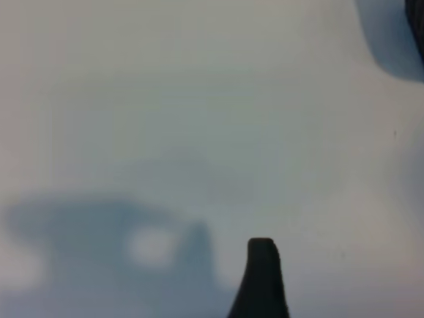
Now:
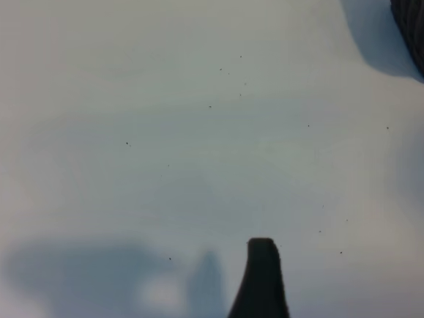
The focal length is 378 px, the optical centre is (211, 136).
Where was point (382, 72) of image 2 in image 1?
[393, 77]
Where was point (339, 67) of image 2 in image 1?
[350, 71]
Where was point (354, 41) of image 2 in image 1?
[366, 44]
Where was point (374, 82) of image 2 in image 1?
[384, 87]
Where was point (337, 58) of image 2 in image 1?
[349, 62]
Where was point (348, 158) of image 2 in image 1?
[355, 164]
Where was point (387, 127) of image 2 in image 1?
[395, 134]
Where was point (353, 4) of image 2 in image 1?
[367, 4]
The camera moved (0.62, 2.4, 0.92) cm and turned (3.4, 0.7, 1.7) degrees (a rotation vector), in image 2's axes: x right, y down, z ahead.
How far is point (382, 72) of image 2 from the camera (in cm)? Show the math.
Same point in image 1: (393, 77)
Lens distortion: small
With the camera's turn undone = (393, 77) rotated by (-3.4, -0.7, -1.7) degrees = (384, 95)
Parallax in y = 95 - 72 = 23 px
Pixels from centre = 95 - 136 = -41 px
Depth = (focal length * move down - pixels from centre * move ahead) / parallax = (378 * 2.4 - (-41) * 0.92) / 23 = (907.2 - (-37.72)) / 23 = 944.92 / 23 = 41.1 cm
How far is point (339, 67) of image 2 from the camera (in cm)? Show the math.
Same point in image 1: (350, 71)
Lens distortion: small
With the camera's turn undone = (350, 71) rotated by (-3.4, -0.7, -1.7) degrees = (342, 90)
Parallax in y = 90 - 67 = 23 px
Pixels from centre = 90 - 136 = -46 px
Depth = (focal length * move down - pixels from centre * move ahead) / parallax = (378 * 2.4 - (-46) * 0.92) / 23 = (907.2 - (-42.32)) / 23 = 949.52 / 23 = 41.3 cm
